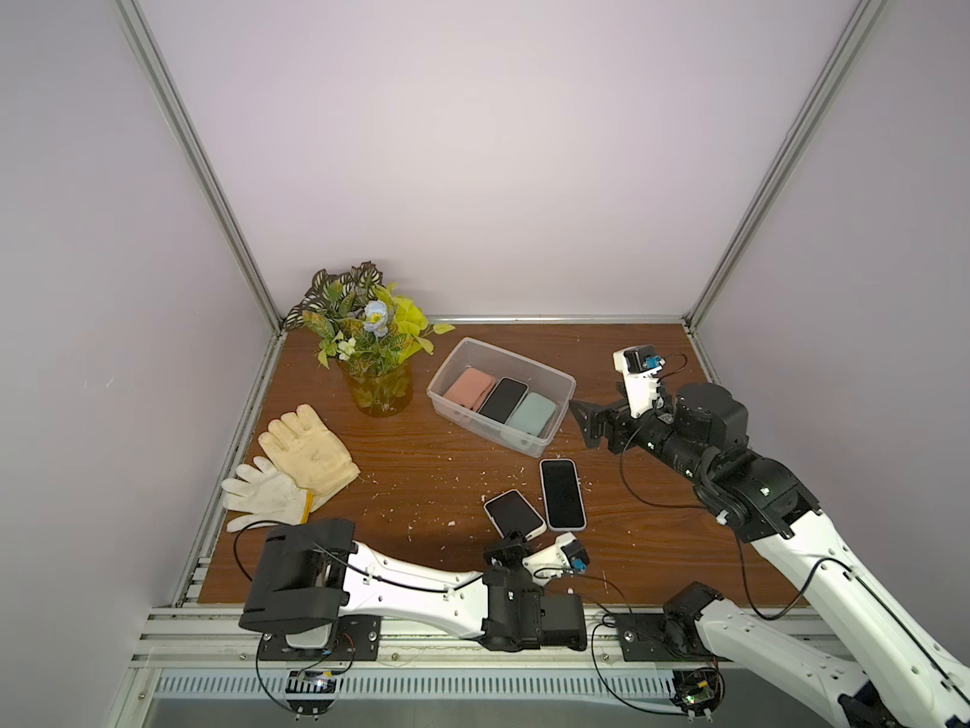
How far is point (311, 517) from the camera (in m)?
0.889
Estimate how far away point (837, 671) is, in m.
0.484
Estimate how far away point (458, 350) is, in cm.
105.9
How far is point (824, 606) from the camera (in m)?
0.428
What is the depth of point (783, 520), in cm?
44.1
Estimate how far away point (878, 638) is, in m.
0.391
